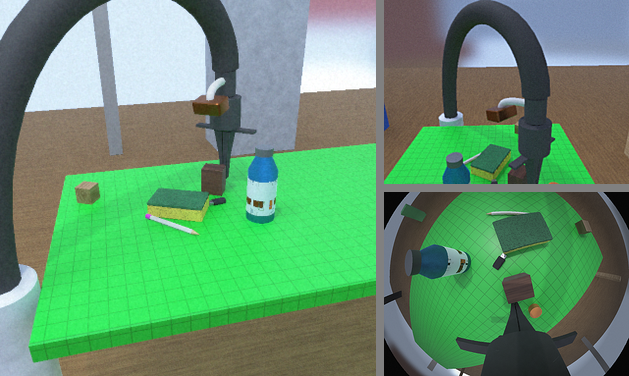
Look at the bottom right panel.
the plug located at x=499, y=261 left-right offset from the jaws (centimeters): 3 left
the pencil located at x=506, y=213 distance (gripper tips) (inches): 8
